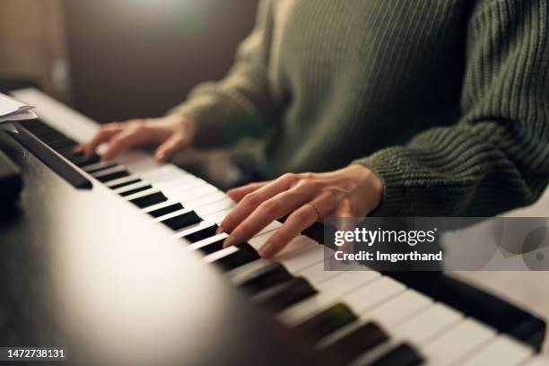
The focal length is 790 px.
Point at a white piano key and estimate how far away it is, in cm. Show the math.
Pixel: (381, 312)
Endpoints: (318, 347), (416, 291)
Size in the image = √((416 − 318)² + (347 − 291)²) = 113 px
Physical size ≈ 11.5 cm
Depth = focal length × physical size / size in the image = 790 × 11.5 / 113 = 80.4 cm
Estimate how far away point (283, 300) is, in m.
0.81
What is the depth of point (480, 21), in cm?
109.1
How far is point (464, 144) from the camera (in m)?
1.06
